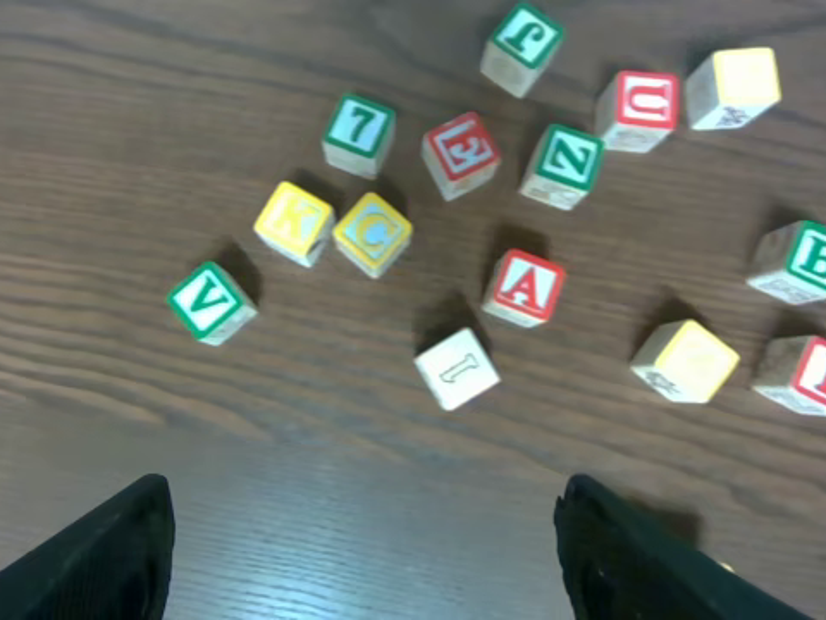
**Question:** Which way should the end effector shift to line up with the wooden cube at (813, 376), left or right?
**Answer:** Right

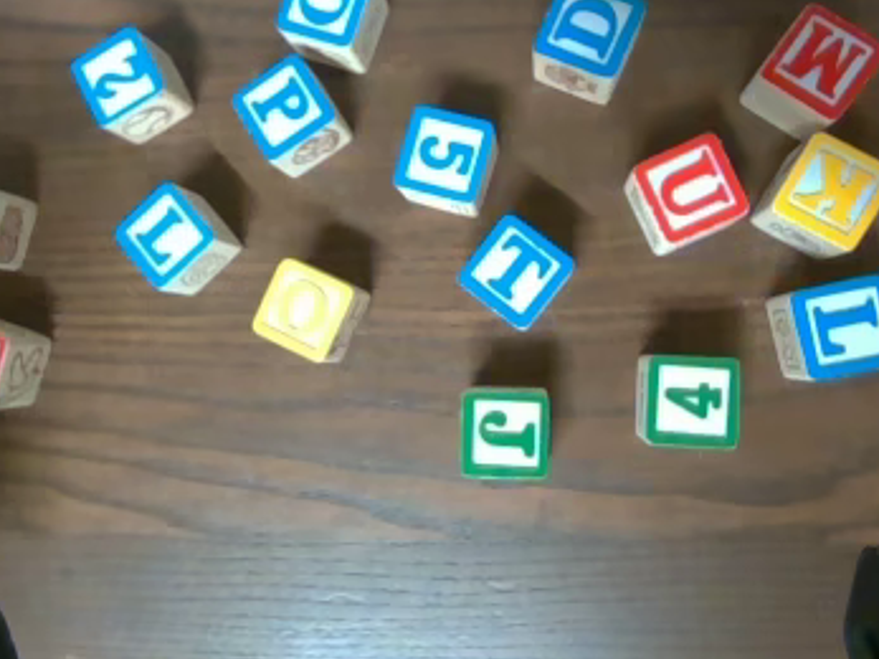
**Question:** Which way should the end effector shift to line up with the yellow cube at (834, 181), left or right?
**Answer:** Right

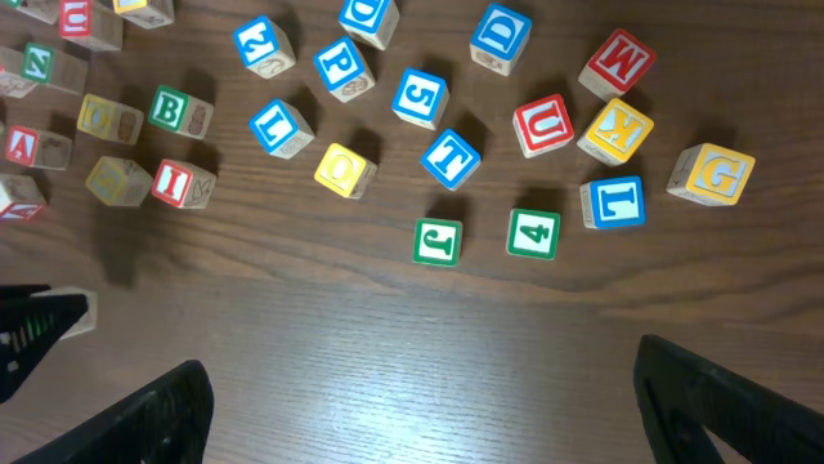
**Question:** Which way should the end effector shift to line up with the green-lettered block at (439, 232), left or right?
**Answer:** Right

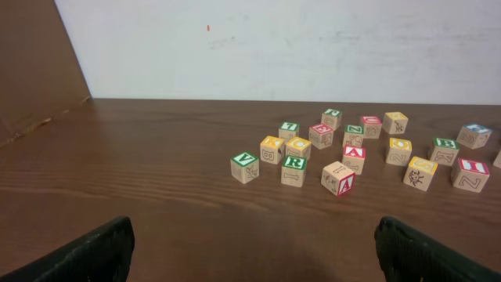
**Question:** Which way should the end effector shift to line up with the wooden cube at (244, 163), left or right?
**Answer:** Left

